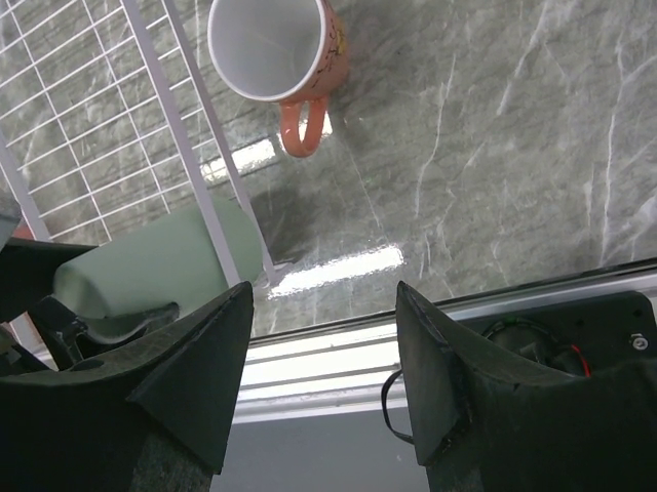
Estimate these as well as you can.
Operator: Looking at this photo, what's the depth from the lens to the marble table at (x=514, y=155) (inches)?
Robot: ~12.4 in
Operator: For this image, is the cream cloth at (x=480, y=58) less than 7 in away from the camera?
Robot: not in this picture
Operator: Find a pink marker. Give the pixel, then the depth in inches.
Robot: not in the image
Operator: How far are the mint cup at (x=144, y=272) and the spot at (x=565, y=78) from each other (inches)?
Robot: ~12.8 in
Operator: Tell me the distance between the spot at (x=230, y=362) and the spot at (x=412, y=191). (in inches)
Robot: ~10.2 in
